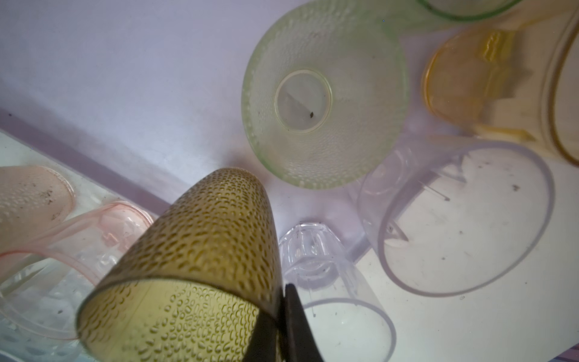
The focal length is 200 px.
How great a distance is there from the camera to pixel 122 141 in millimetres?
170

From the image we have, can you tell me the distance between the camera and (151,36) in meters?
0.145

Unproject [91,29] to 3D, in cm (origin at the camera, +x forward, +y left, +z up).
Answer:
(14.3, 13.1, 10.0)

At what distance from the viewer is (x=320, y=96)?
163mm

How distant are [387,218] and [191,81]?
0.521ft

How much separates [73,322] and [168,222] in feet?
0.508

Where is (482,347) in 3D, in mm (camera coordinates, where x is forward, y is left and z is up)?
(280, -282, -215)

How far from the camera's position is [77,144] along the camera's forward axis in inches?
6.72

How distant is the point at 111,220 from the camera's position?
0.555 ft

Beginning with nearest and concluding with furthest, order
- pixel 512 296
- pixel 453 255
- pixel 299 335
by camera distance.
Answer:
pixel 299 335, pixel 453 255, pixel 512 296

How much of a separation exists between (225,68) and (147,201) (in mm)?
129

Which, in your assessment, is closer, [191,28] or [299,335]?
[299,335]

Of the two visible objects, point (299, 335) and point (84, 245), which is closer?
point (299, 335)

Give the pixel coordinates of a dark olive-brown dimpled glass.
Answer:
(204, 234)

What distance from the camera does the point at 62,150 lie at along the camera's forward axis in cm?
16.9

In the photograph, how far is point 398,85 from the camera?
8.8cm

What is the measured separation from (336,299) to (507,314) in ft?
1.012

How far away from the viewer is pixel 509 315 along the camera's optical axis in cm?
25.9

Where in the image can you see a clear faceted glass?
(316, 250)
